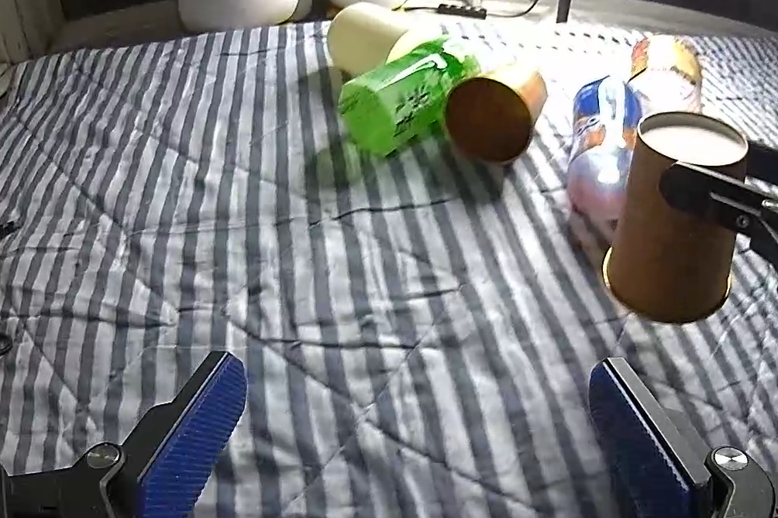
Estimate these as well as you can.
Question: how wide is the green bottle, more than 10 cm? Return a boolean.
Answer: False

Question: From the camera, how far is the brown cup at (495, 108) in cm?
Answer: It's 36.5 cm away.

